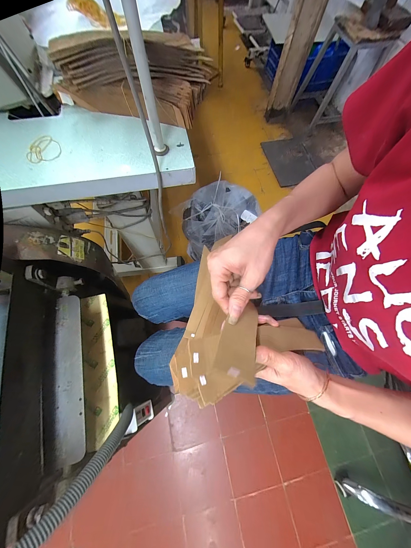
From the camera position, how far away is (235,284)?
0.273 m

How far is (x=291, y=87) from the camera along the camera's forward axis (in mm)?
1430

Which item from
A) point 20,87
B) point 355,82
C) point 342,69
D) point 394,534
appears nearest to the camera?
point 20,87

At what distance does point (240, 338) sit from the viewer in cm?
21.9

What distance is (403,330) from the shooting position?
198mm

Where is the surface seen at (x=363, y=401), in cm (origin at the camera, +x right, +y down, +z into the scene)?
(19.4, 15.7, 25.0)

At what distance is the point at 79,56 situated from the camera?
0.305 meters

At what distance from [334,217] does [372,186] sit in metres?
0.176

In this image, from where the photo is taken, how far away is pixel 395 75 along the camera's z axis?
0.647 ft

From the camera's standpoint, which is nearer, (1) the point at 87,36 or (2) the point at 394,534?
(1) the point at 87,36

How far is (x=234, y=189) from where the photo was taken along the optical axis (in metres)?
0.992

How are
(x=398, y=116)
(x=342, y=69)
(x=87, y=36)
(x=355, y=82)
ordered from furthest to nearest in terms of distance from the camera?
(x=355, y=82) → (x=342, y=69) → (x=87, y=36) → (x=398, y=116)

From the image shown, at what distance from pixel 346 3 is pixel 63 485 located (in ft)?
7.286

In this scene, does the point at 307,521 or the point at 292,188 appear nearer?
the point at 307,521

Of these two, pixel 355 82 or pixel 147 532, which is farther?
pixel 355 82

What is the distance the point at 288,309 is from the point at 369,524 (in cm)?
101.6

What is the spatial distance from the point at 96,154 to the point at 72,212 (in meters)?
0.172

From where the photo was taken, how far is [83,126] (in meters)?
0.392

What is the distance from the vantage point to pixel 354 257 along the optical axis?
0.235 meters

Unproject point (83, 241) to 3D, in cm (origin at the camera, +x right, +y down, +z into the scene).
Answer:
(-27.4, -7.2, 45.8)

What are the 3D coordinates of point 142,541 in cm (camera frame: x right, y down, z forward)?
(-22.7, 97.1, 73.8)

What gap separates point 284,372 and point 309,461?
0.964 meters

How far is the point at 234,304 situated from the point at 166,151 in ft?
1.015
